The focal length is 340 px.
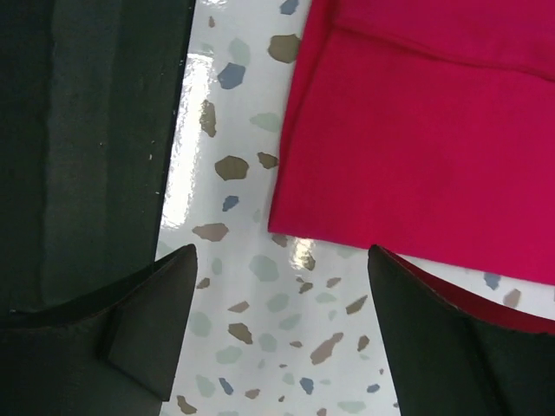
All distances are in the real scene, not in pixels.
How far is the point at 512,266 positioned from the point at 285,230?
0.15 metres

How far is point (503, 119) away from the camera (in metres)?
0.19

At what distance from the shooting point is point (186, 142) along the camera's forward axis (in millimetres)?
189

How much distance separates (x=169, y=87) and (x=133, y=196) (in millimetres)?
64

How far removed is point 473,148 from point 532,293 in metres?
0.12

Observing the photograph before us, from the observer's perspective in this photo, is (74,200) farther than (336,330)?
No

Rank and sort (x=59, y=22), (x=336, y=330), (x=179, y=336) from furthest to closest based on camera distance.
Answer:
(x=336, y=330) > (x=59, y=22) > (x=179, y=336)

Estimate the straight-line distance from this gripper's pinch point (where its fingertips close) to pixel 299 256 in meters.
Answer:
0.07

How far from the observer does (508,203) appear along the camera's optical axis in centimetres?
20.8

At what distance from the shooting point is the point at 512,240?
21.6 centimetres

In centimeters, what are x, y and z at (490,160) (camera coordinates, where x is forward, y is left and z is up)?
(20.0, -12.2, 3.1)

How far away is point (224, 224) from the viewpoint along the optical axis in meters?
0.20

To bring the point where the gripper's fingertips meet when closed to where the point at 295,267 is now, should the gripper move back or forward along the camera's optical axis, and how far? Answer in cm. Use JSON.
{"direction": "forward", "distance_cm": 6.6}

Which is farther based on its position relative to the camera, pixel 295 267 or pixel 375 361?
pixel 375 361

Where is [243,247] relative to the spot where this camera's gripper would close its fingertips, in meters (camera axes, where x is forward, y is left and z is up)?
(0.060, 0.024, -0.003)

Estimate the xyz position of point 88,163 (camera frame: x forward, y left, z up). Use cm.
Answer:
(18.6, 10.7, 2.8)

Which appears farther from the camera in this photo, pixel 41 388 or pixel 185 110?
pixel 185 110

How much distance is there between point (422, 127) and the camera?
19.1 cm

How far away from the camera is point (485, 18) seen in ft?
0.58

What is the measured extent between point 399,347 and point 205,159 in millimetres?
138

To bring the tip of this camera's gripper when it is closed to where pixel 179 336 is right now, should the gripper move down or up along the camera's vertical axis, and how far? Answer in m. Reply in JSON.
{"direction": "down", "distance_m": 0.027}

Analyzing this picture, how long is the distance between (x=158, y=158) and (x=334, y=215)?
106mm

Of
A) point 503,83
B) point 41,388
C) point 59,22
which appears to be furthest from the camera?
point 503,83

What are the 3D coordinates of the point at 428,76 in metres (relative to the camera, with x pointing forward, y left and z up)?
(0.183, -0.078, 0.074)

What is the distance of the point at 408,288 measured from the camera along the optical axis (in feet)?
0.33

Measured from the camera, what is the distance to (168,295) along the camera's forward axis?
111 millimetres

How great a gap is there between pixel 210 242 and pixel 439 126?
0.15m
